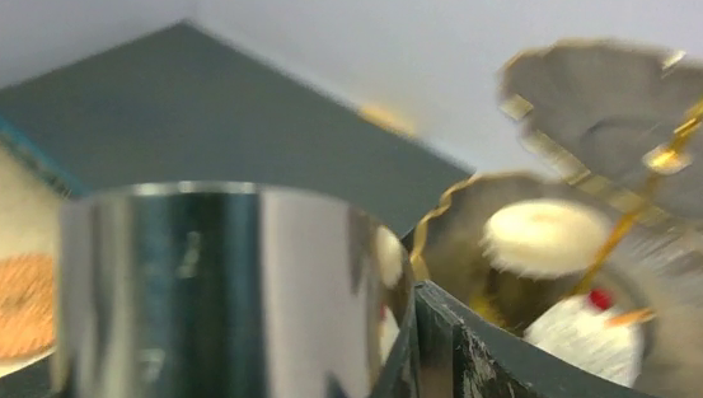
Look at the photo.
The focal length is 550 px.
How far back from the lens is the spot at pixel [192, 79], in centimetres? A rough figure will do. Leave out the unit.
63

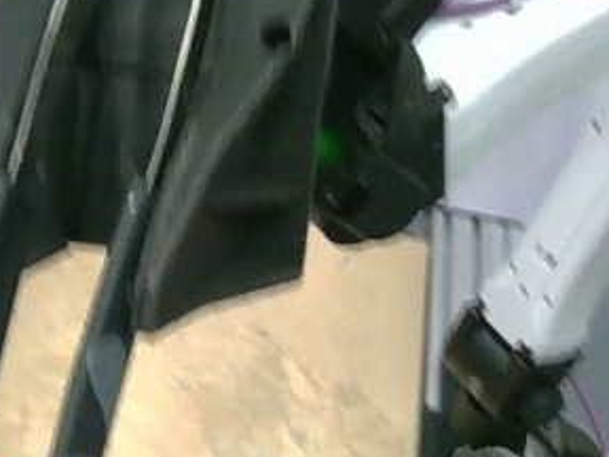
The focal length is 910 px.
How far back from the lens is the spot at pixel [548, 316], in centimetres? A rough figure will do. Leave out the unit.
59

